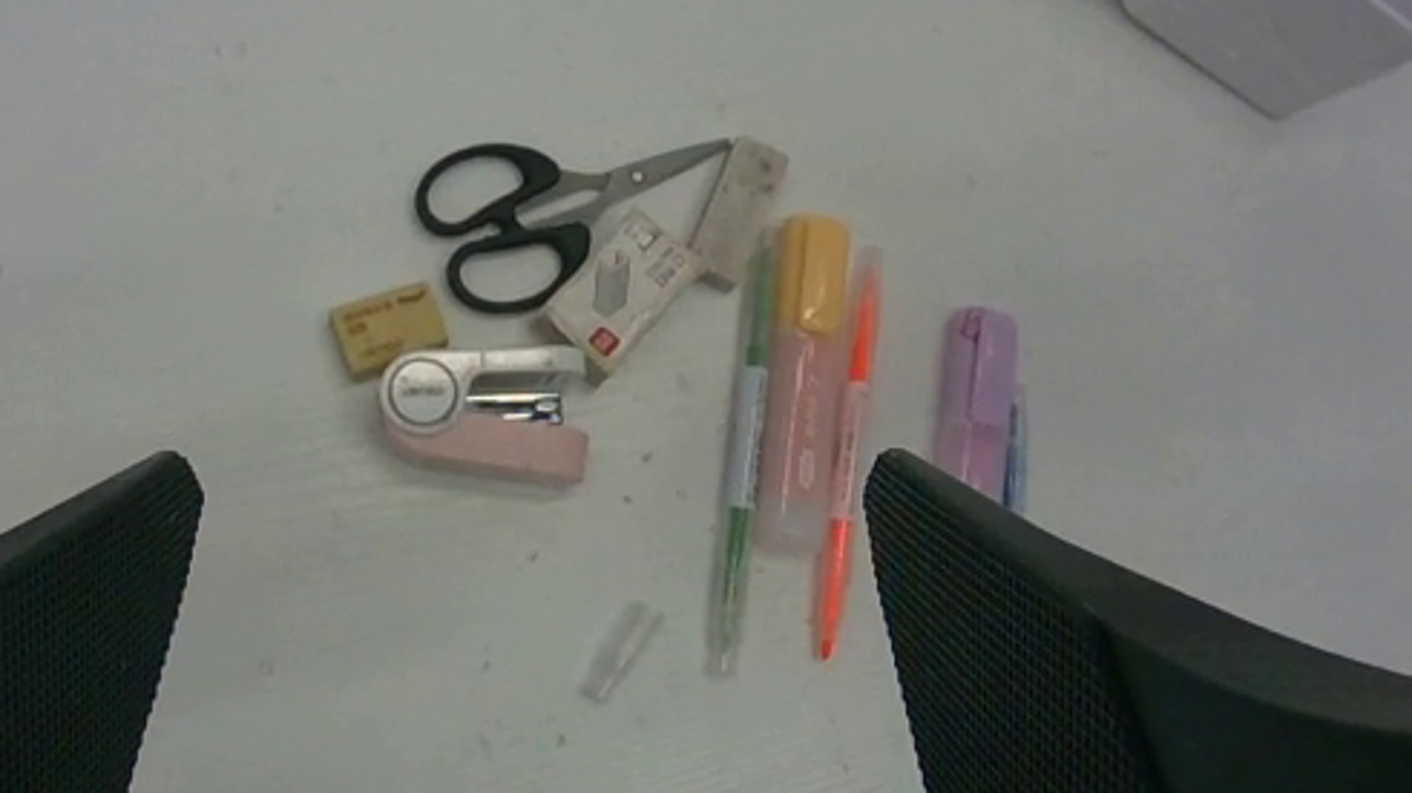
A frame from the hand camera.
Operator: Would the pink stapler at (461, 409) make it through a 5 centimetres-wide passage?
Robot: yes
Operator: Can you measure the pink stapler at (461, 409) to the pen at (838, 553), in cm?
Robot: about 13.6 centimetres
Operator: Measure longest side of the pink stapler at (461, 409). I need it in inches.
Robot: about 2.2 inches
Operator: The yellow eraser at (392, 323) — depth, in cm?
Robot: about 35.0 centimetres
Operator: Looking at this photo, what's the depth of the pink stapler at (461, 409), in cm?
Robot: about 33.4 centimetres
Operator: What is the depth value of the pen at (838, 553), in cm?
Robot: about 37.2 centimetres
